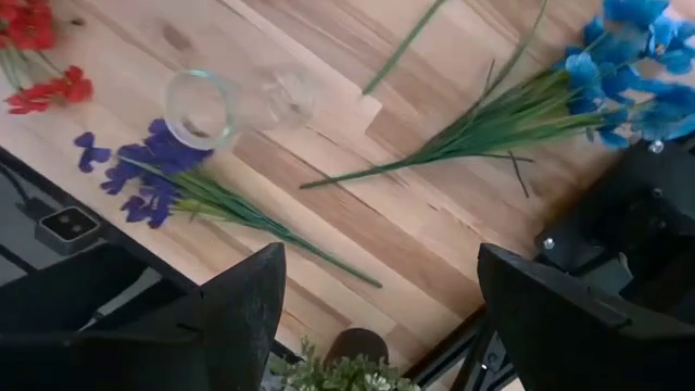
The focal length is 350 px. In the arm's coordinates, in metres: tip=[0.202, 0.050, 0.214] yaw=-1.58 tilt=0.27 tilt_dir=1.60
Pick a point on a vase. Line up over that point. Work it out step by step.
Vase: pixel (276, 91)
Going straight down, the gripper lands at: (434, 127)
Offset right in the picture ≈ -0.149 m
Offset up in the picture ≈ 0.027 m
Picture right, in the arm's axes = (cos(yaw), sin(yaw)) = (cos(-1.58), sin(-1.58)) = (-0.009, -1.000)
Picture up, in the arm's axes = (-sin(yaw), cos(yaw)) = (1.000, -0.009)
Move = offset right * picture right + offset up * picture up = -0.149 * (-0.009, -1.000) + 0.027 * (1.000, -0.009) = (0.028, 0.149) m
Goal = tip + move = (0.202, 0.050) + (0.028, 0.149) = (0.230, 0.199) m
Distance to move = sqrt(0.028^2 + 0.149^2) = 0.152 m
Lined up to begin with (within 0.02 m)? 0.152 >= 0.02, so no
